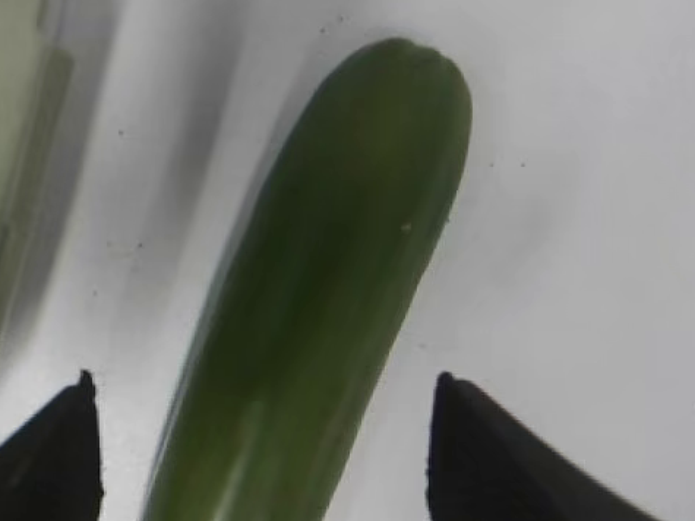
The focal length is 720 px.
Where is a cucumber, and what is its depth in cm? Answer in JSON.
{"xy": [315, 337], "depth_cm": 14.6}
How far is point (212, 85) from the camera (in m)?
0.177
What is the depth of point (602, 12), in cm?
18.6
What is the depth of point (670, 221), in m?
0.196
